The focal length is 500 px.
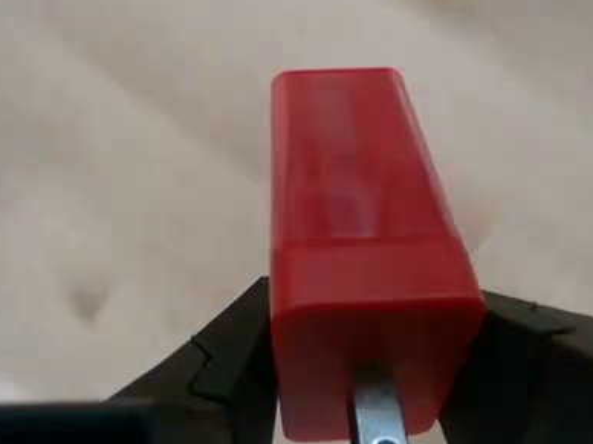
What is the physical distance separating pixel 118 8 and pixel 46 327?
0.141 meters

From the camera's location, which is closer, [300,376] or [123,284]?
[300,376]

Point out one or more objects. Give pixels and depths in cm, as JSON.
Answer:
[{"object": "held red block", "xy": [361, 234], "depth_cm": 7.4}, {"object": "table", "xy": [49, 127], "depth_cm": 21.5}]

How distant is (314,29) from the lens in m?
0.197

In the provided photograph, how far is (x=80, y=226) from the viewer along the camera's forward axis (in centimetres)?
21.6

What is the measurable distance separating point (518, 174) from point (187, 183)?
0.133 metres

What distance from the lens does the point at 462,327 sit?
74mm

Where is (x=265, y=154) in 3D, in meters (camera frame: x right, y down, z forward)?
(-0.013, -0.027, 0.203)

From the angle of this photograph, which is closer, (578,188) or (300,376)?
(300,376)

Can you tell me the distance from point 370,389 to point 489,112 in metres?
0.148

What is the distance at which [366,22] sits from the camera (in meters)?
0.194

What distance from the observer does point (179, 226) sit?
210 millimetres

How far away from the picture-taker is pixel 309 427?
90mm

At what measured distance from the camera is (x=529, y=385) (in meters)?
0.060

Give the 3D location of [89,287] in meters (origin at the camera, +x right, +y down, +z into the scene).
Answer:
(-0.090, 0.029, 0.218)

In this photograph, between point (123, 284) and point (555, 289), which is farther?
point (123, 284)

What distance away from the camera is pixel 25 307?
0.223 m

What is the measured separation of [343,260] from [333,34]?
0.148 meters
